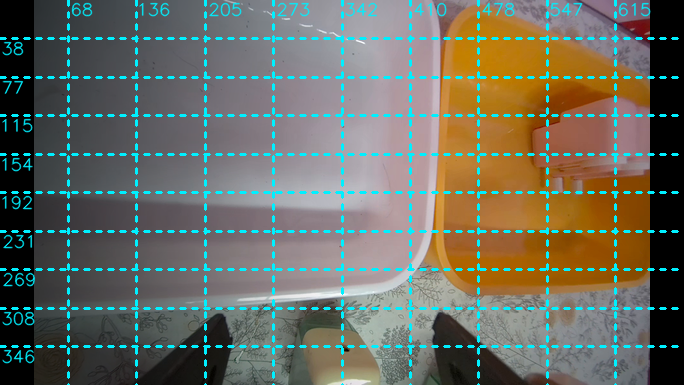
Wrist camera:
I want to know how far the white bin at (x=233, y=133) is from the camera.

Roughly 20.0cm

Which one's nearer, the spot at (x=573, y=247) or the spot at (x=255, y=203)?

The spot at (x=255, y=203)

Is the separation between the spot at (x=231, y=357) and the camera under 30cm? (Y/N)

Y

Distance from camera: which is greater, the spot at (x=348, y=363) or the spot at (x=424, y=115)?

The spot at (x=424, y=115)

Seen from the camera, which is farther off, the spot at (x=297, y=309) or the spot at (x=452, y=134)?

The spot at (x=452, y=134)

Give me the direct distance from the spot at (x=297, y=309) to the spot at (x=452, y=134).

Roughly 26.0cm

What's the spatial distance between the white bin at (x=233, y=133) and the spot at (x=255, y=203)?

Roughly 6.4cm

